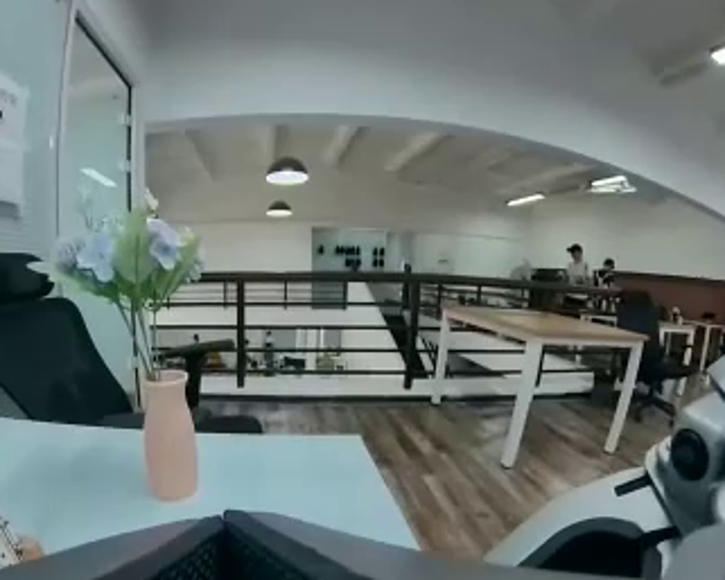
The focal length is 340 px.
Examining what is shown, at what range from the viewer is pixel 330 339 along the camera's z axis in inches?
121.64

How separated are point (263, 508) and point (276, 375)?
102.71 inches

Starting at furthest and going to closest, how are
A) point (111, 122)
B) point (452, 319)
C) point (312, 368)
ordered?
point (312, 368) → point (452, 319) → point (111, 122)

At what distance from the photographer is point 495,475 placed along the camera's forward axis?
172.0 centimetres

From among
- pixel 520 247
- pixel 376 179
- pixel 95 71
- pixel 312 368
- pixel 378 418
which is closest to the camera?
pixel 95 71

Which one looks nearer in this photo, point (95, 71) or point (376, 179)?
point (95, 71)

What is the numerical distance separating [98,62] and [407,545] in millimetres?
2461

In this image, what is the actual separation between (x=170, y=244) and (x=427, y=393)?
2738mm

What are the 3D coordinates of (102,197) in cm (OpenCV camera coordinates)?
(-142.1, -60.0, 156.0)

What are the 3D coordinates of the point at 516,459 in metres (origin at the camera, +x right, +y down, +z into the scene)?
(0.948, 0.930, 1.916)

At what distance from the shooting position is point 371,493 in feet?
1.146

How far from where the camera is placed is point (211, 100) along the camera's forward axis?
2179 mm

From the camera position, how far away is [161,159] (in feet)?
10.705

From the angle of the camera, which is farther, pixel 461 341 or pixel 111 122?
pixel 461 341

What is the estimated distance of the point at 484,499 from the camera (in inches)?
58.67

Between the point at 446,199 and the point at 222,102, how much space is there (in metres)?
2.808

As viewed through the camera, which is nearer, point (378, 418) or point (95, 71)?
point (95, 71)

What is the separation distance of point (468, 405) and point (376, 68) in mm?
2620

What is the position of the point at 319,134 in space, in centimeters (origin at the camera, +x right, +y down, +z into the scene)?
(-39.5, -174.2, 375.9)

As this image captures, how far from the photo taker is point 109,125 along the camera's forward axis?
5.385 feet

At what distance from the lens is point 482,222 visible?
14.301 feet

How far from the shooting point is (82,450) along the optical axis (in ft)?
0.988

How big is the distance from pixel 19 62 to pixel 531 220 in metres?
4.997
